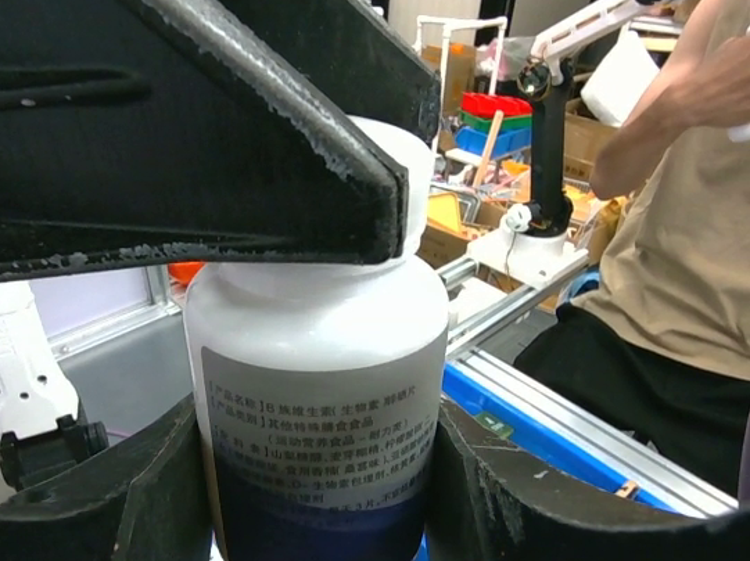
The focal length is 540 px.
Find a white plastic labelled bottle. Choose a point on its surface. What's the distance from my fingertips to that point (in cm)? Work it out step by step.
Where the fingertips would meet: at (318, 396), depth ≈ 14.9 cm
White plastic labelled bottle: at (322, 341), depth ≈ 8.6 cm
Forward = object depth - fingertip depth = 8.6 - 14.9 = -6.3 cm
Right of the fingertips ≈ 0.0 cm
Down from the fingertips ≈ -1.7 cm
Straight-line distance = sqrt(forward^2 + right^2 + down^2) = sqrt((-6.3)^2 + 0.0^2 + (-1.7)^2) = 6.5 cm
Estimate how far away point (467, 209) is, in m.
2.445
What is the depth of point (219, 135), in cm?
6.4
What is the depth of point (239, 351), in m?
0.089
